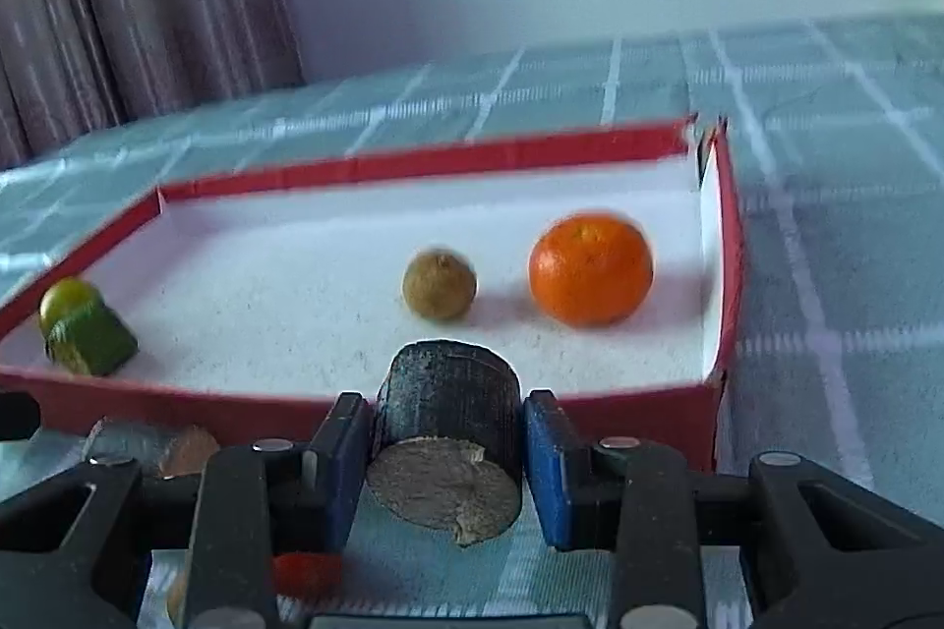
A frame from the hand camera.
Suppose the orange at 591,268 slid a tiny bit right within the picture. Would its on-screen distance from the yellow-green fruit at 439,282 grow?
Yes.
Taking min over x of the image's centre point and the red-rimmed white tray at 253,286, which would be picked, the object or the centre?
The object.
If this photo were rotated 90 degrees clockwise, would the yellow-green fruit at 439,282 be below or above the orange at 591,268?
Above.
